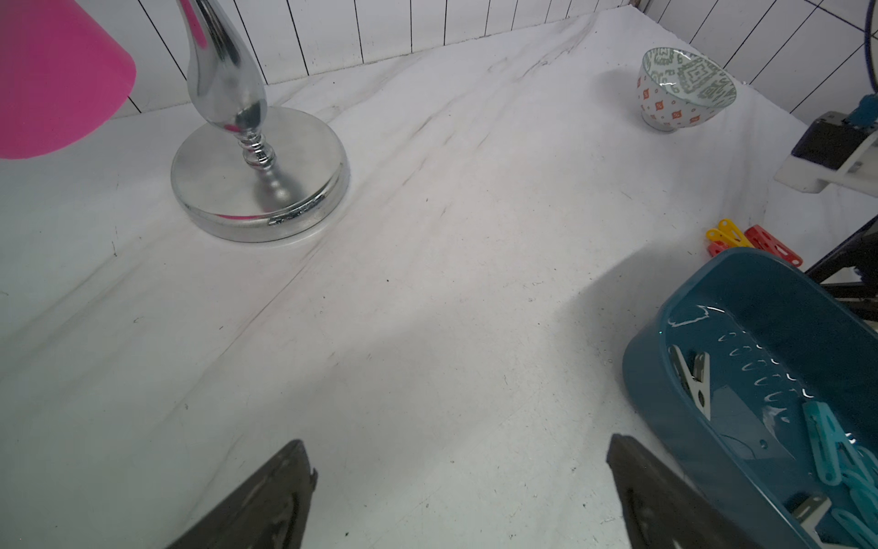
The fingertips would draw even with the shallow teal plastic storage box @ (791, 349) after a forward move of 14 centimetres.
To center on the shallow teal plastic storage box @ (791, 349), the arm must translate right.
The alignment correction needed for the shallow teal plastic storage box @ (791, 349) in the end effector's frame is 29 centimetres right and 8 centimetres down.
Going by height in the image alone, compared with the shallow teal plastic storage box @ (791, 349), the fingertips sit lower.
